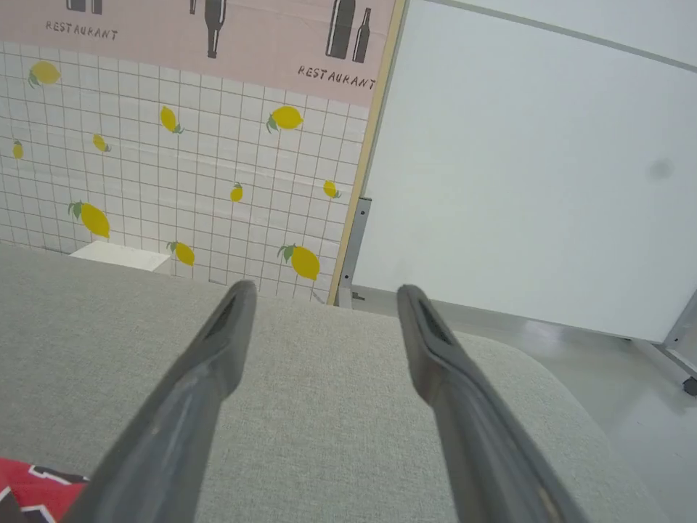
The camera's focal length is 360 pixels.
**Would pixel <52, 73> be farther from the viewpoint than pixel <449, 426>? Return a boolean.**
True

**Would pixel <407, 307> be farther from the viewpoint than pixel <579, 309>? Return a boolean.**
False

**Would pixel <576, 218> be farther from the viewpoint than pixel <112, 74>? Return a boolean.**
True

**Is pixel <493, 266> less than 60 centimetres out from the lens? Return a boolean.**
False

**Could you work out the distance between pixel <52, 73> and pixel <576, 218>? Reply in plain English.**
My estimate is 143.4 centimetres.

